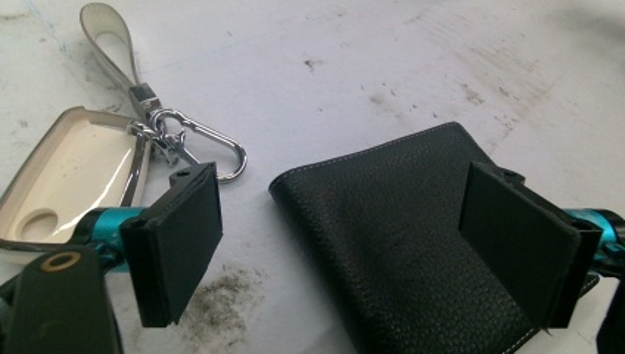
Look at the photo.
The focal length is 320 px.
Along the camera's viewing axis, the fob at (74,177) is 12.2 centimetres out.
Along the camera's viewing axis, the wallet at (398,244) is 13.1 centimetres out.
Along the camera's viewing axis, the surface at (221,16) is 22.5 centimetres out.
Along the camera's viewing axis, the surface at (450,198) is 15.0 centimetres out.
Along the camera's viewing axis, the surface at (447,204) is 14.7 centimetres out.
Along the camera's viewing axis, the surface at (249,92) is 18.5 centimetres out.
